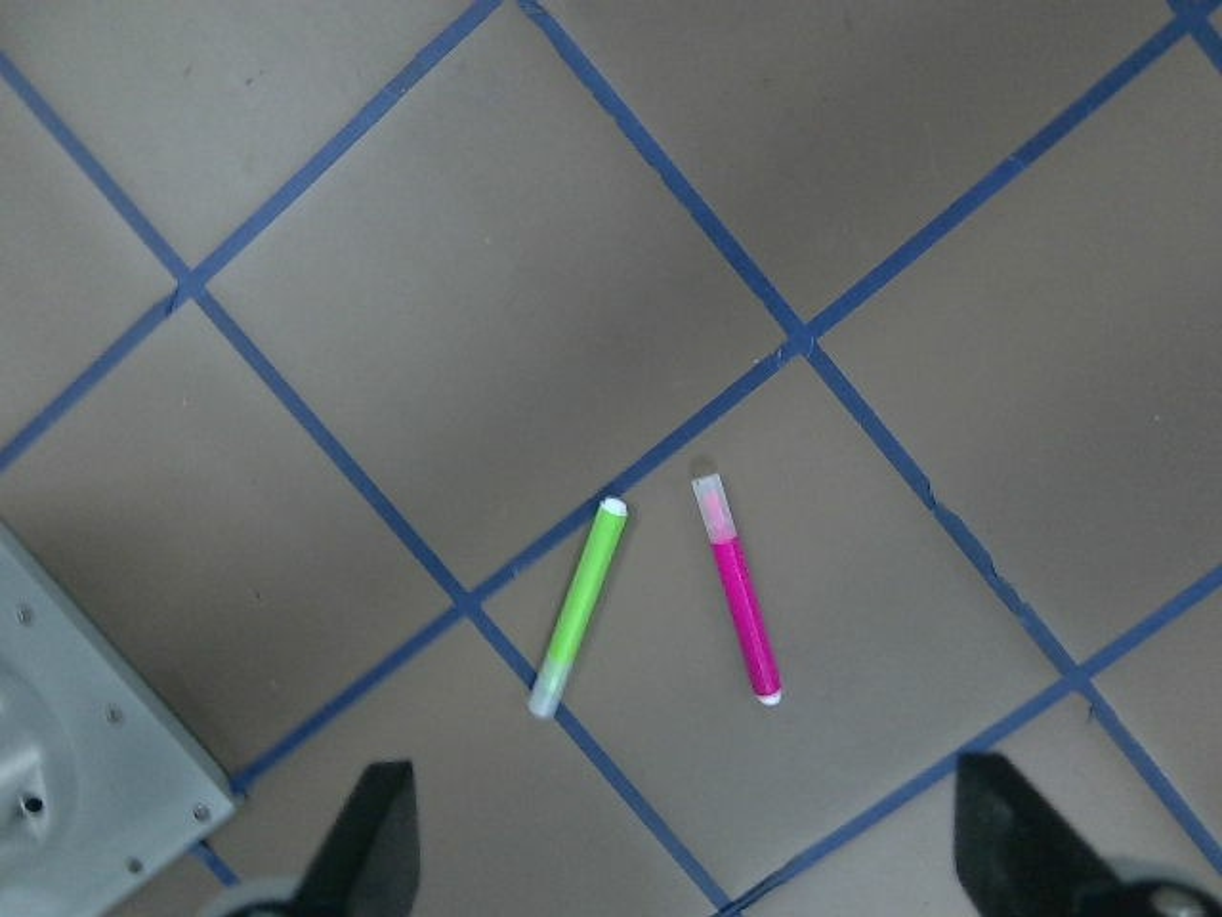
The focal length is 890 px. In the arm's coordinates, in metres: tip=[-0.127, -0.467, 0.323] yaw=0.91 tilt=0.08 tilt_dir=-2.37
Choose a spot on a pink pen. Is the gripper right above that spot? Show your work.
Pink pen: at (711, 495)
Spot straight below the gripper: (688, 502)
Gap right in the image ≈ 0.012 m
Gap up in the image ≈ 0.004 m
Image right, in the arm's axes = (cos(yaw), sin(yaw)) = (cos(0.91), sin(0.91)) = (0.614, 0.790)
Image up, in the arm's axes = (-sin(yaw), cos(yaw)) = (-0.790, 0.614)
Move = gap right × image right + gap up × image up = 0.012 × (0.614, 0.790) + 0.004 × (-0.790, 0.614) = (0.004, 0.012) m
New position = tip + move = (-0.127, -0.467) + (0.004, 0.012) = (-0.123, -0.455) m
Distance to move = √(0.004² + 0.012²) = 0.013 m
Lined up (within 0.02 m)? 0.013 < 0.02, so yes
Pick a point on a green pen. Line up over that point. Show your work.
Green pen: at (613, 514)
Spot straight below the gripper: (688, 502)
Gap right in the image ≈ -0.041 m
Gap up in the image ≈ -0.005 m
Image right, in the arm's axes = (cos(yaw), sin(yaw)) = (cos(0.91), sin(0.91)) = (0.614, 0.790)
Image up, in the arm's axes = (-sin(yaw), cos(yaw)) = (-0.790, 0.614)
Move = gap right × image right + gap up × image up = -0.041 × (0.614, 0.790) + (-0.005) × (-0.790, 0.614) = (-0.021, -0.035) m
New position = tip + move = (-0.127, -0.467) + (-0.021, -0.035) = (-0.148, -0.502) m
Distance to move = √((-0.021)² + (-0.035)²) = 0.041 m
Lined up before the move (within 0.02 m)? 0.041 ≥ 0.02, so no
